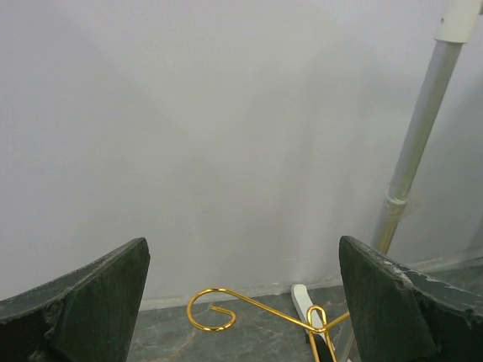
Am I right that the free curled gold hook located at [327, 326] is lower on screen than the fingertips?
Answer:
Yes.
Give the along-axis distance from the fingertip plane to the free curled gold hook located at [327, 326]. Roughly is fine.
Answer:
Roughly 3 cm.
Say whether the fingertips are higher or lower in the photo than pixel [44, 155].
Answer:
The fingertips are lower in the photo.
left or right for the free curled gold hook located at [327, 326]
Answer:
It's right for the free curled gold hook located at [327, 326].
